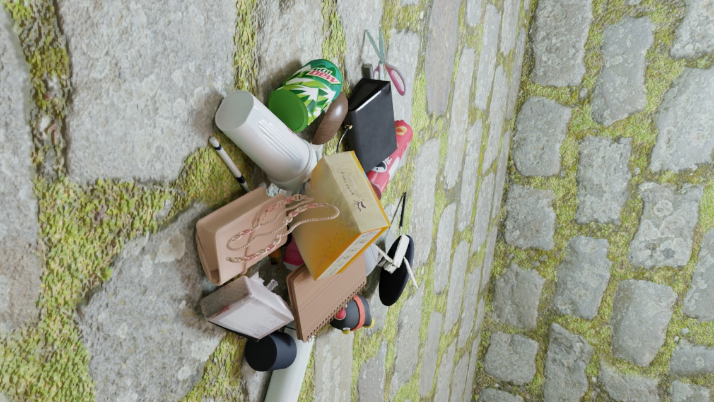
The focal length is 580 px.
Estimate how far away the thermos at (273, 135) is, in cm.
95.8
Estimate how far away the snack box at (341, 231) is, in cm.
97.8
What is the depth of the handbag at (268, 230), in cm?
89.9
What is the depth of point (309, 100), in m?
0.99
